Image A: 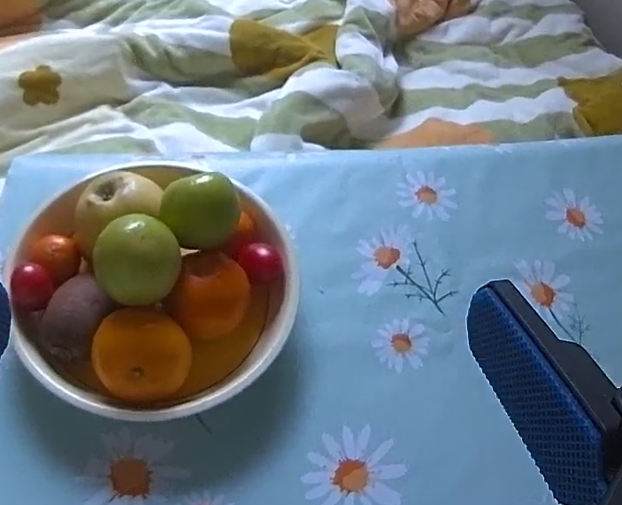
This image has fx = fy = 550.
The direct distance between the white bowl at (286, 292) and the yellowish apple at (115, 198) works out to 5.0 in.
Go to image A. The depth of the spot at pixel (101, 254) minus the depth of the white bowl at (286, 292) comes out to -2.6 in.
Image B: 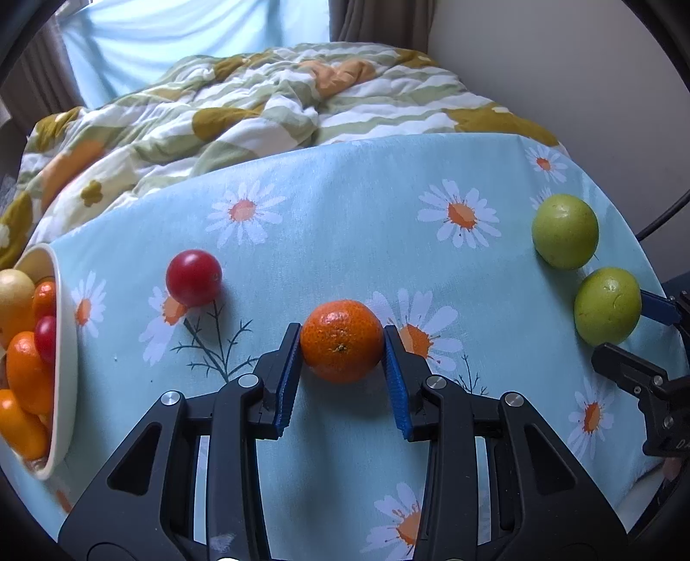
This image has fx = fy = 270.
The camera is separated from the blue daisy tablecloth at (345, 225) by 6.3 in.
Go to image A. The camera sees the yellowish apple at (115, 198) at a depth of 13.2 in.
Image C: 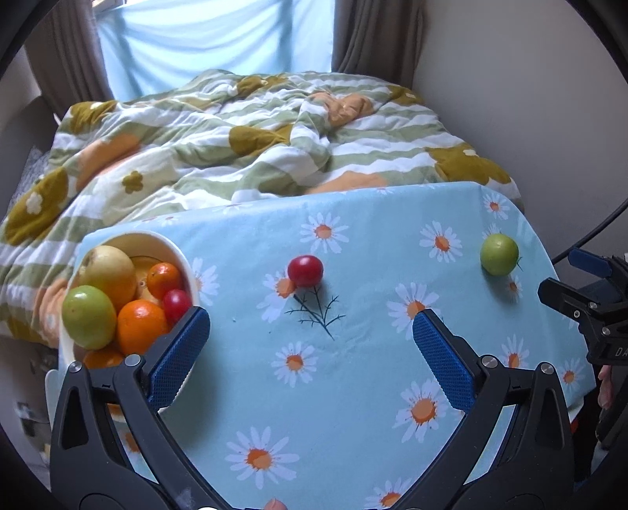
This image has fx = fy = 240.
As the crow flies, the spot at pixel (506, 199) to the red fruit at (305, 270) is 13.9 in.
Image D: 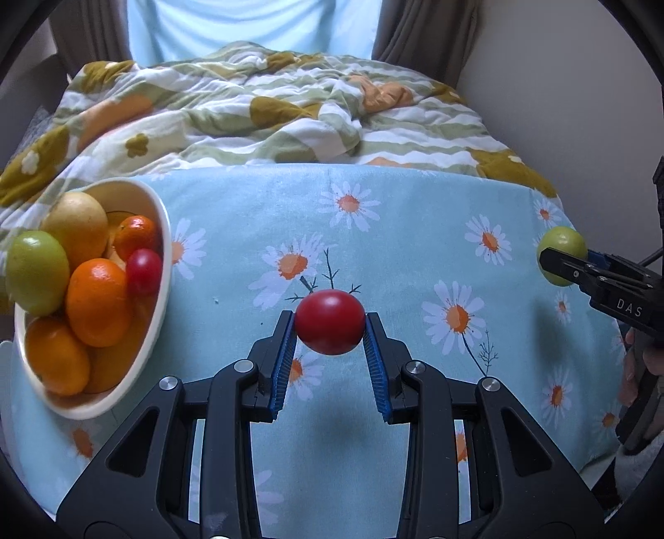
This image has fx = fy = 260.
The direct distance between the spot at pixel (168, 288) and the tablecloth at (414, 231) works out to 7.5 in.
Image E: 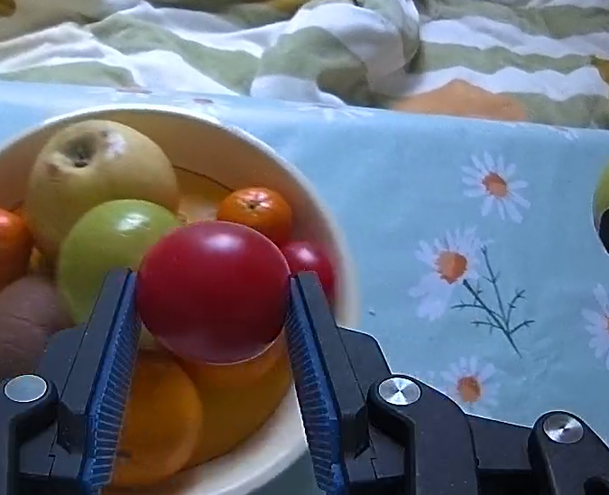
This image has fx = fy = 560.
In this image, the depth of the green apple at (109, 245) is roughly 6.9 in.
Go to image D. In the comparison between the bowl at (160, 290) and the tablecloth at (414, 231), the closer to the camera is the bowl.
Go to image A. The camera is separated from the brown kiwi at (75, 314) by 12.3 in.
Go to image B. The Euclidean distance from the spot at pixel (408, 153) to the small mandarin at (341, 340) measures 6.3 in.
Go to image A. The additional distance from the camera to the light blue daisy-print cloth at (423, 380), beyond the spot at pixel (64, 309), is 2.0 in.
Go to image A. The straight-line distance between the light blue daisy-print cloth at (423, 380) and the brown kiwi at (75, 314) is 9.1 in.
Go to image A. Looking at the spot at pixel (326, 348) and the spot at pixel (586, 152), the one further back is the spot at pixel (586, 152).
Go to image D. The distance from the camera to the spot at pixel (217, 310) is 6.3 in.
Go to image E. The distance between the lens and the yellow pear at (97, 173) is 8.3 in.
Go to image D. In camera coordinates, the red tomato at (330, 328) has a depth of 4.2 in.
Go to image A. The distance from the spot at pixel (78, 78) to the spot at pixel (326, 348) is 22.7 in.
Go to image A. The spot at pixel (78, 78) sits 28.0 in from the camera.
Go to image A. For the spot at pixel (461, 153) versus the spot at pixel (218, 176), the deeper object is the spot at pixel (461, 153).
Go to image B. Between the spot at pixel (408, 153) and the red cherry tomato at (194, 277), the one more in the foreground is the red cherry tomato at (194, 277).
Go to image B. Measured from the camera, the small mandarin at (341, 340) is 4.0 in away.
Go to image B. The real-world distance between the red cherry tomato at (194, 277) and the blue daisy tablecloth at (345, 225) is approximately 3.6 in.
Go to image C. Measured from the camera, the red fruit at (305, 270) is 8.5 in away.
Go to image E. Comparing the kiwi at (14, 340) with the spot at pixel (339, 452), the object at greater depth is the kiwi at (14, 340).
